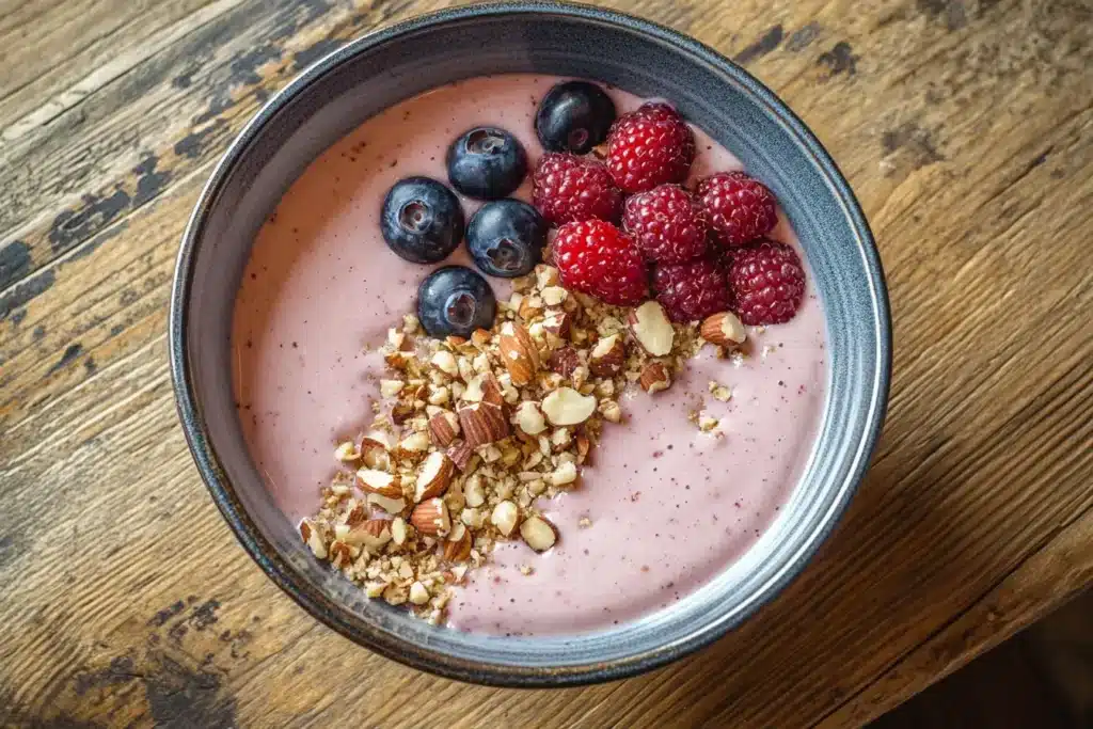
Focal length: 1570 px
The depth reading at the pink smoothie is 32.9 cm.
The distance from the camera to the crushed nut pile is 32.5 cm.
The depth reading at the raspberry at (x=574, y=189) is 32.3 cm.
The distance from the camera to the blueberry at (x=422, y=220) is 32.4 cm.
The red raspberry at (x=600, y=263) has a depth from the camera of 31.8 cm.
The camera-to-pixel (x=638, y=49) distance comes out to 32.6 cm.
